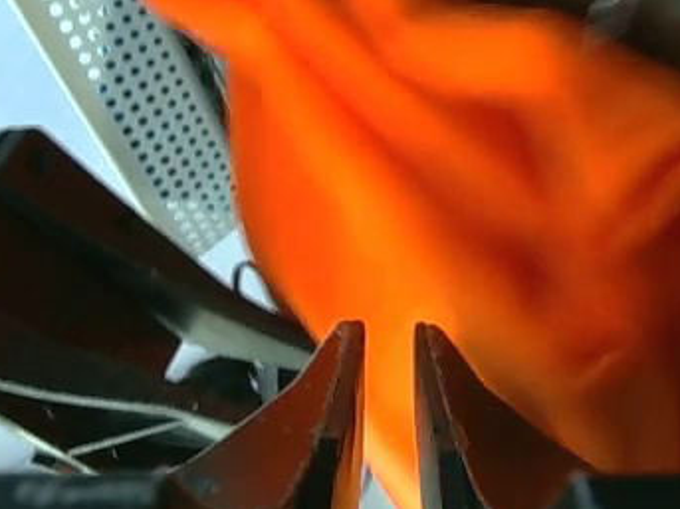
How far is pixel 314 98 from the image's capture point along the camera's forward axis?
0.469ft

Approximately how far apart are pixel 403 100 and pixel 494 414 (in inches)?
2.08

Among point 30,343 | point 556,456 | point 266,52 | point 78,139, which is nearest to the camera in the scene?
point 556,456

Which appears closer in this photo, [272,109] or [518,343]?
[518,343]

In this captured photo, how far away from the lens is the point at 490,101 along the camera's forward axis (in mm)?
106

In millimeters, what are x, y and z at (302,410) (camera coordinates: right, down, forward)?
(-5, 19, 98)

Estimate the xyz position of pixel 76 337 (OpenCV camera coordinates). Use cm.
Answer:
(-8.8, 2.8, 26.7)

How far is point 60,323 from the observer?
263 mm

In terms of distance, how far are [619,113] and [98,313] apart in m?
0.222

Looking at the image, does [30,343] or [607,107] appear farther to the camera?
[30,343]

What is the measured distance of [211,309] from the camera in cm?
25.3

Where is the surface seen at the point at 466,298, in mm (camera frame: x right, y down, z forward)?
(20, 7, 120)

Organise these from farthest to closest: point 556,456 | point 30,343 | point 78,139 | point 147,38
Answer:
1. point 78,139
2. point 147,38
3. point 30,343
4. point 556,456

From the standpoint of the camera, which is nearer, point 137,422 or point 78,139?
point 137,422

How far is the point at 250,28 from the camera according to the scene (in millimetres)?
156

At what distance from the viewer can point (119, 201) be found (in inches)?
10.18

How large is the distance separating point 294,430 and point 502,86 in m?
0.051

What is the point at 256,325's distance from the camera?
251 mm

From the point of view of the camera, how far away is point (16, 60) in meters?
0.731

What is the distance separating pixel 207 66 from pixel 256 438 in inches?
19.56

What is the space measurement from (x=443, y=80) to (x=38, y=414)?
192 mm

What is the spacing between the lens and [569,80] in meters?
0.089

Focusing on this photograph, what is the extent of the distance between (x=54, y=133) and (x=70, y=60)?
295 millimetres
